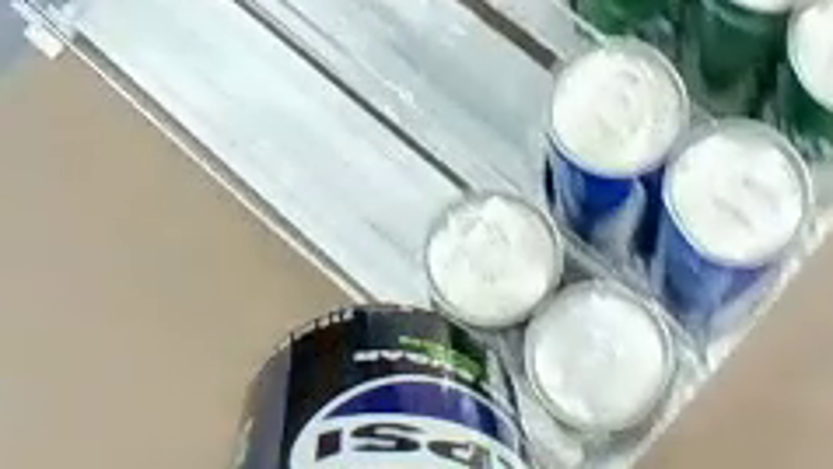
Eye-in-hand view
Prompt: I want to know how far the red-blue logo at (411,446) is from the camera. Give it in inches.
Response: 5.7

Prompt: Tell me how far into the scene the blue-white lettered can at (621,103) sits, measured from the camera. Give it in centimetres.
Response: 44.4

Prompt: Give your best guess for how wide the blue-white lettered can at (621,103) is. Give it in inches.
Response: 1.6

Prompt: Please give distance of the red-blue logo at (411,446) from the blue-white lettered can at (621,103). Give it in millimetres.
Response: 316

